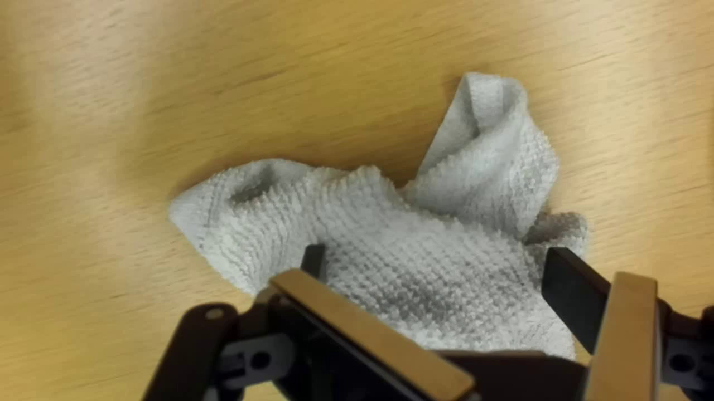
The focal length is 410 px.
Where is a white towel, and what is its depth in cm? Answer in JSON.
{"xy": [437, 243], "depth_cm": 17.2}
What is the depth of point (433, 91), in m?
0.20
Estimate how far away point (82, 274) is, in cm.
25.0
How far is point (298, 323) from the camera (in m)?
0.10
